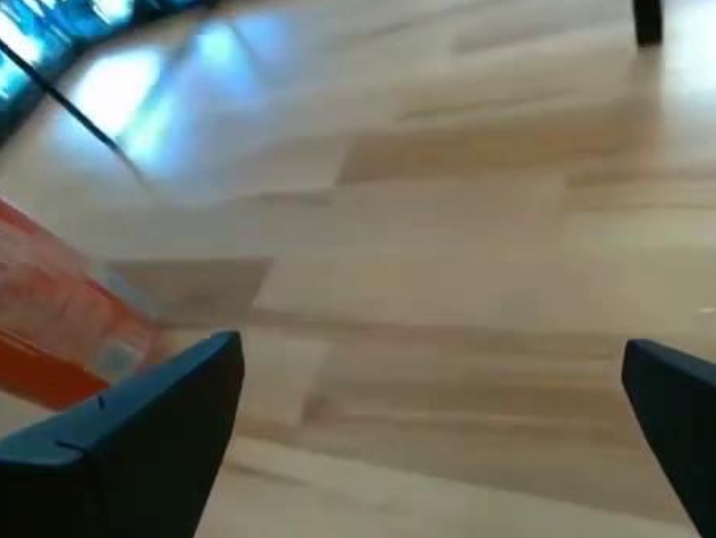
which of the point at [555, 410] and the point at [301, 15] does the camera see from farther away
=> point at [301, 15]
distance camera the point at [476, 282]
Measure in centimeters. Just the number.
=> 19.6
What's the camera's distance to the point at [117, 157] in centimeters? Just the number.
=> 43.1
